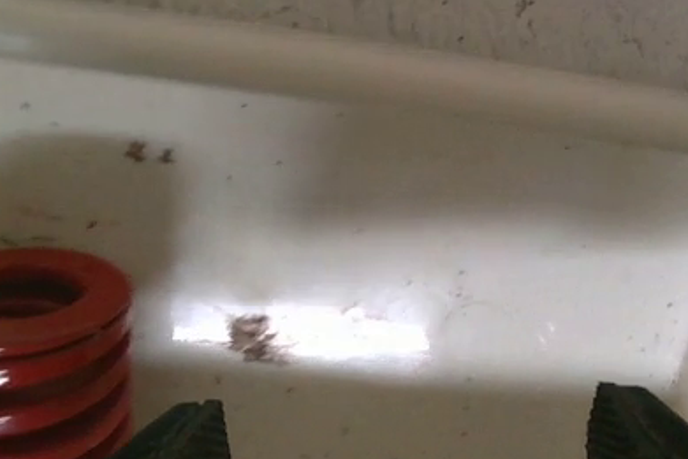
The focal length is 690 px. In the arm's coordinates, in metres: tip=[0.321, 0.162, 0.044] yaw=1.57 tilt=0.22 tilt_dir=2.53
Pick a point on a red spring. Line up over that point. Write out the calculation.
Red spring: at (14, 333)
Where the gripper would land: (379, 333)
Offset right in the picture: about -0.051 m
Offset up in the picture: about 0.014 m
Picture right, in the arm's axes = (cos(yaw), sin(yaw)) = (cos(1.57), sin(1.57)) = (0.001, 1.000)
Picture up, in the arm's axes = (-sin(yaw), cos(yaw)) = (-1.000, 0.001)
Move = offset right * picture right + offset up * picture up = -0.051 * (0.001, 1.000) + 0.014 * (-1.000, 0.001) = (-0.014, -0.051) m
Goal = tip + move = (0.321, 0.162) + (-0.014, -0.051) = (0.307, 0.111) m
Length of the move = sqrt((-0.014)^2 + (-0.051)^2) = 0.053 m
Lined up before the move (within 0.02 m)? 0.053 >= 0.02, so no
